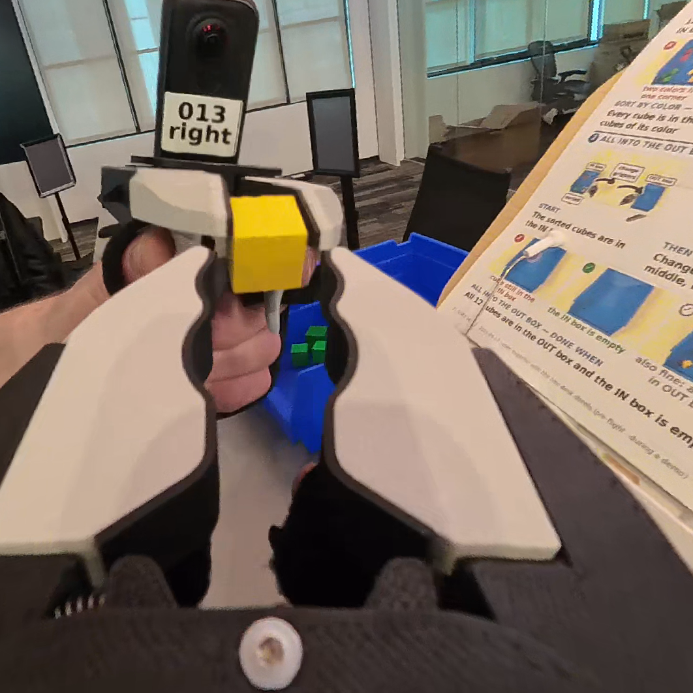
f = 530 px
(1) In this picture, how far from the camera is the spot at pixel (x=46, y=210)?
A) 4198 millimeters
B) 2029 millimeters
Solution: A) 4198 millimeters
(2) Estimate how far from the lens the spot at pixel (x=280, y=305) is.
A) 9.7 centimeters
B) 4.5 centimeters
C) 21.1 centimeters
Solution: C) 21.1 centimeters
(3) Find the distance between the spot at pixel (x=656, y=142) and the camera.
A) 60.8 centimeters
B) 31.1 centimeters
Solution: B) 31.1 centimeters
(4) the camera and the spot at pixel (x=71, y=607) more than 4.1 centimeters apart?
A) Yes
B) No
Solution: A) Yes
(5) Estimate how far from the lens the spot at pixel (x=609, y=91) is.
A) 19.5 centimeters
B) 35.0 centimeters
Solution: B) 35.0 centimeters
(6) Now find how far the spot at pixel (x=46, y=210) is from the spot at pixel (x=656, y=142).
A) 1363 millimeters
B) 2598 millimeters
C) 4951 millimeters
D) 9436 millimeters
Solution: C) 4951 millimeters
